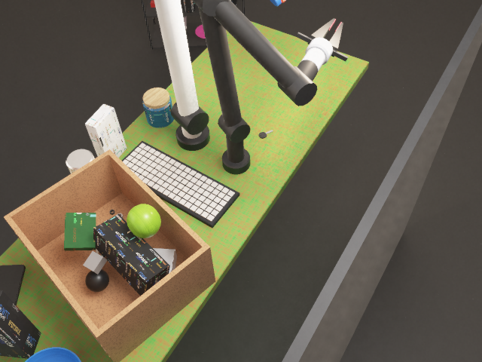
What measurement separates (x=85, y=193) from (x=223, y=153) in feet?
1.364

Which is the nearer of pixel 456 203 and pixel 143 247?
pixel 143 247

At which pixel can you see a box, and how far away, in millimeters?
(105,131), 1436 millimeters

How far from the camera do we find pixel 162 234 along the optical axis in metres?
1.376

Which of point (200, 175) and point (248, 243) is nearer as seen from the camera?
point (200, 175)

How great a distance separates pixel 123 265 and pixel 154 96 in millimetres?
575

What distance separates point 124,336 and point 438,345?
4.613 ft

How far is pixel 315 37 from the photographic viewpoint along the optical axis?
1251 millimetres

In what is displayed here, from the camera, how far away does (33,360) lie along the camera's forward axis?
1147 millimetres

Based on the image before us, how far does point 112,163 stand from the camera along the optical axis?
53.12 inches

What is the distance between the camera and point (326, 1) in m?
3.428

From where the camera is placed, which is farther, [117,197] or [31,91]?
[31,91]

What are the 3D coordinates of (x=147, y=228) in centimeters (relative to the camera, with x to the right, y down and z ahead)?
(-21.3, 10.9, 118.7)

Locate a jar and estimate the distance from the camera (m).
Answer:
(157, 107), 1.541 m

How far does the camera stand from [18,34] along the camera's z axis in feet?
10.914

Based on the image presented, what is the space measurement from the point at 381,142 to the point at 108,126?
64.93 inches

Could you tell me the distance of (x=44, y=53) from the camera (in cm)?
320.3

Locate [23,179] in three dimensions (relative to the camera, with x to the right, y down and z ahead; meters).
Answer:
(-1.090, -0.006, 2.603)

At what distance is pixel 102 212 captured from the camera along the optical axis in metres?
1.425
